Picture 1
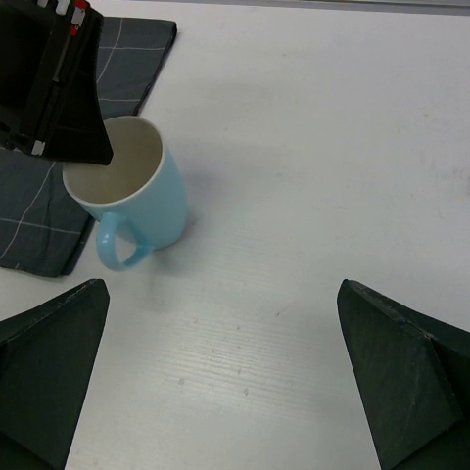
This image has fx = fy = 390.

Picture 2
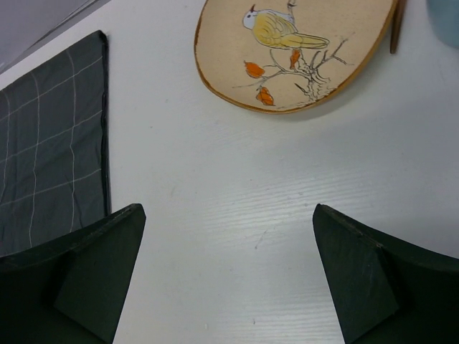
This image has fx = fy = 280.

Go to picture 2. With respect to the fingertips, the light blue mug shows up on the right side of the frame.
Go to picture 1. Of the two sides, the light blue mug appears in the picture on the left.
